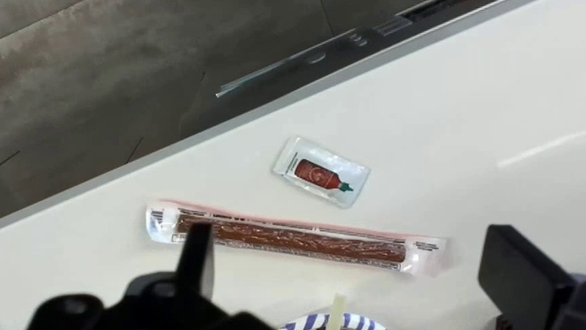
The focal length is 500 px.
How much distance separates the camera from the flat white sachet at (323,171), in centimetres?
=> Maybe 40.9 centimetres.
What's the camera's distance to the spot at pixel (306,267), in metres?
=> It's 0.434 metres away.
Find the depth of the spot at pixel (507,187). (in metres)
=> 0.437 metres, roughly.
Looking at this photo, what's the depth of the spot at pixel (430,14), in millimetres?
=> The spot at pixel (430,14) sits about 467 millimetres away.
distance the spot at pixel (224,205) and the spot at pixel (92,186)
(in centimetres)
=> They're about 10.9 centimetres apart.
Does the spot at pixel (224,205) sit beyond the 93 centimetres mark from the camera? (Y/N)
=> N
